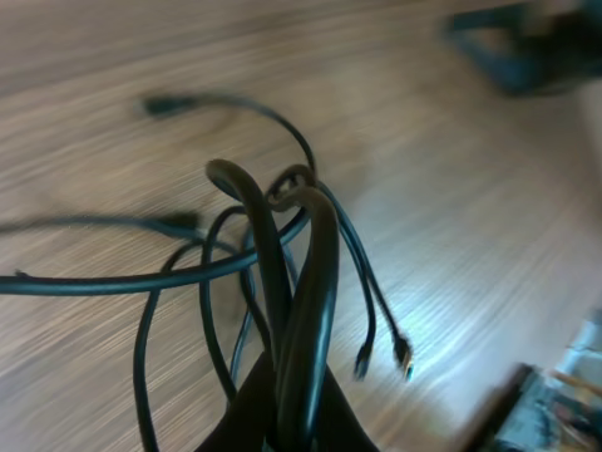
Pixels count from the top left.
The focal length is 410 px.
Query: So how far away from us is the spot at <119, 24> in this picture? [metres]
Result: 0.286
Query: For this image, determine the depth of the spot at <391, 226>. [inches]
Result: 16.5
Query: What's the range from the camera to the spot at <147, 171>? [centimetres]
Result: 29.2
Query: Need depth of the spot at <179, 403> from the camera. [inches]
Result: 11.7
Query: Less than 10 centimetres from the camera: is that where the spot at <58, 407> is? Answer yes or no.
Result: No.
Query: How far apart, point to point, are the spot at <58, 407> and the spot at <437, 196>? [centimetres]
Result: 40.0
